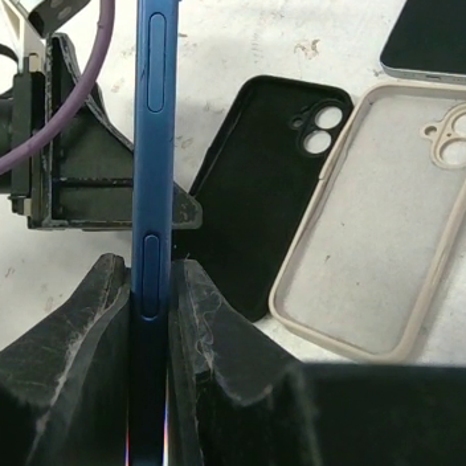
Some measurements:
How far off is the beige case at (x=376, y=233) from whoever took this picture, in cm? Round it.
Roughly 30 centimeters.
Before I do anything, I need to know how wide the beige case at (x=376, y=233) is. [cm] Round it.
8 centimeters
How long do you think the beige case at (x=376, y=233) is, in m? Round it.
Looks like 0.16 meters.
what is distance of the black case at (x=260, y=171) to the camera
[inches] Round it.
Estimated at 14 inches.
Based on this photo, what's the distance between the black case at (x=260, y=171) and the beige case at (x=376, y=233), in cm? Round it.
Around 9 centimeters.
